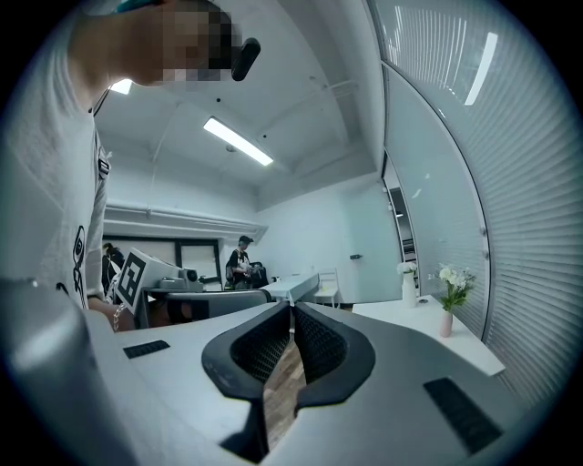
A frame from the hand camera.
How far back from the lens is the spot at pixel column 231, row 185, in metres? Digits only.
3.18

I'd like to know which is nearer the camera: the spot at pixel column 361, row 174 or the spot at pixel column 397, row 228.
spot at pixel column 397, row 228

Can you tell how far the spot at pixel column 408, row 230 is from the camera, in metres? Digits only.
2.11

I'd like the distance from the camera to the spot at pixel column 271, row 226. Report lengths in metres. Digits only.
3.49

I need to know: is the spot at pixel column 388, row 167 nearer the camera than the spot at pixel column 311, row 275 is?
yes

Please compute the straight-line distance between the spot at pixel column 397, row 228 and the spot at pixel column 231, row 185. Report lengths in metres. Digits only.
3.72

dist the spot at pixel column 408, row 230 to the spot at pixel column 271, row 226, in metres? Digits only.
3.00

